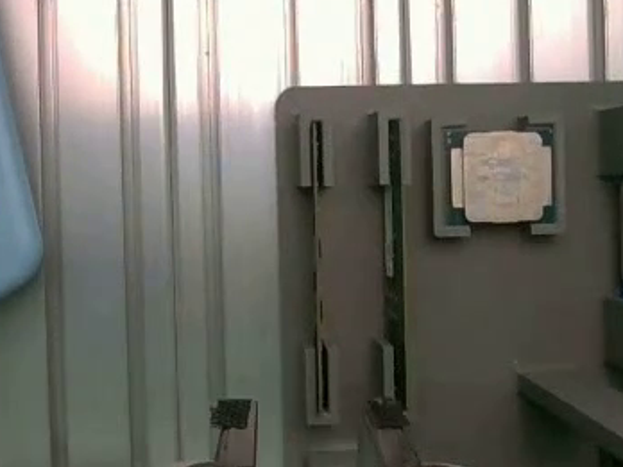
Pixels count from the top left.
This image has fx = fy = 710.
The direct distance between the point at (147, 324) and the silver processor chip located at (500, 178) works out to 18.6 centimeters.
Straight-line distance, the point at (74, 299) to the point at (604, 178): 27.0 centimeters.
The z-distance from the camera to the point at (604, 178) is 36.1 centimeters.
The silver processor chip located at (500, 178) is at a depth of 34.4 centimeters.
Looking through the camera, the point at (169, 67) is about 34.7 centimeters away.
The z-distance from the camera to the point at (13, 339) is 34.1 centimeters.
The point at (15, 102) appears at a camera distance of 33.6 centimeters.
